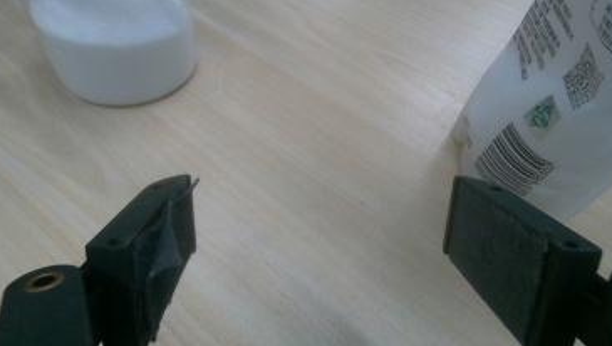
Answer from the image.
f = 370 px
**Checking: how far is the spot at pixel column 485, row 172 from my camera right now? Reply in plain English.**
Somewhere near 0.172 metres.

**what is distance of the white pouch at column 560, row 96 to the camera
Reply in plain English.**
Looks like 0.136 metres.

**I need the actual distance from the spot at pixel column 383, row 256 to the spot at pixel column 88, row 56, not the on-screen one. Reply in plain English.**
Around 0.165 metres.

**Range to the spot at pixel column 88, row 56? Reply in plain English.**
Maybe 0.168 metres.

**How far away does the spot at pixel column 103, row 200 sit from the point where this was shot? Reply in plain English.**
0.157 metres or so.

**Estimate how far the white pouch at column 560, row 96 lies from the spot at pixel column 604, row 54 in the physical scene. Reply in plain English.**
My estimate is 0.020 metres.

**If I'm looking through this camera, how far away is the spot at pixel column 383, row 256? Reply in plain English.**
0.159 metres.

